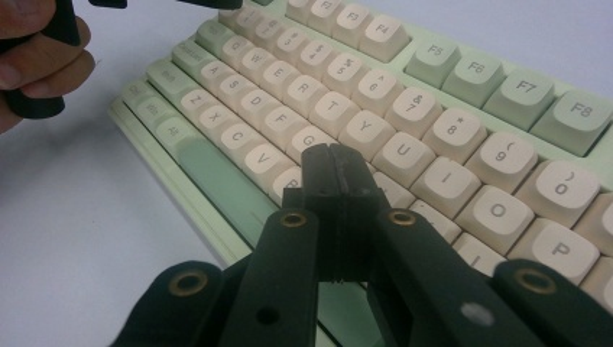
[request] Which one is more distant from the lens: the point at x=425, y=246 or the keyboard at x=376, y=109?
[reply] The keyboard at x=376, y=109
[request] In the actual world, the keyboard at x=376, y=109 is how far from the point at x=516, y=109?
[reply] 5.1 cm
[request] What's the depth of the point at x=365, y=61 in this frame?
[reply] 15.2 cm
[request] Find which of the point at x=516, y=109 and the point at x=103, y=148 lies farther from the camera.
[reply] The point at x=103, y=148
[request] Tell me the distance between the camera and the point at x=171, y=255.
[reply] 15.2 cm
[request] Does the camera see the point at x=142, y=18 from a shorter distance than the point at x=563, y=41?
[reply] No
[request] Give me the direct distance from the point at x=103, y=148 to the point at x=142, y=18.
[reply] 14.5 cm
